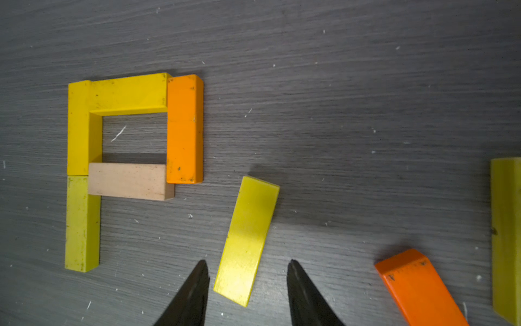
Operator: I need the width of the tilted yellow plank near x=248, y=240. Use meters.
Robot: It's about 0.029 m across.
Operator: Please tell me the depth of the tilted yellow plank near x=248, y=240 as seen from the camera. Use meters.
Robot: I'd say 0.138 m.
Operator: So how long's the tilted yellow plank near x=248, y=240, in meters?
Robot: close to 0.089 m
